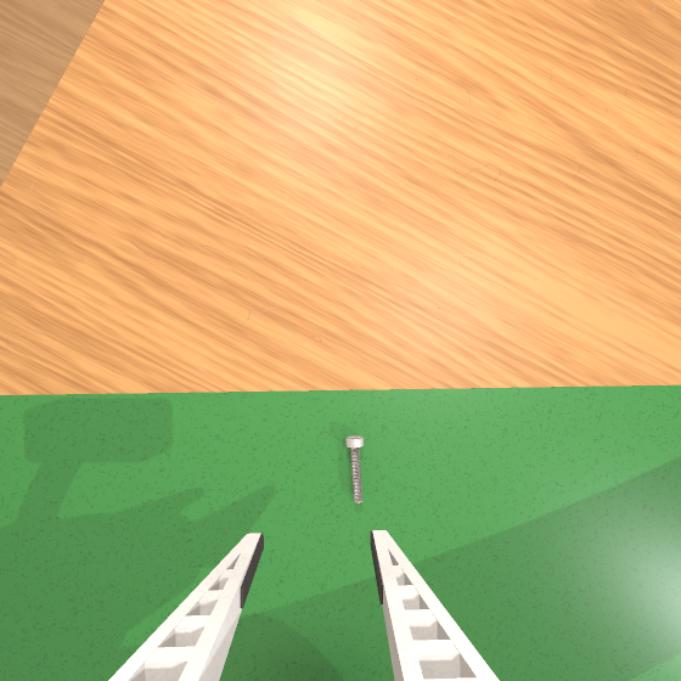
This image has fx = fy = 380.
Measured in 3D, the distance from the bolt at <356, 470> to the surface at <500, 630> is 15 centimetres.
The camera is separated from the surface at <48, 643> by 25 centimetres.
In the real scene, the surface at <519, 316> and the surface at <130, 545> are separated by 30 centimetres, point to point.
The surface at <500, 630> sits 26 centimetres from the camera.
The camera's distance to the bolt at <356, 470> comes out to 25 centimetres.
Looking through the camera, the surface at <519, 316> is about 26 centimetres away.
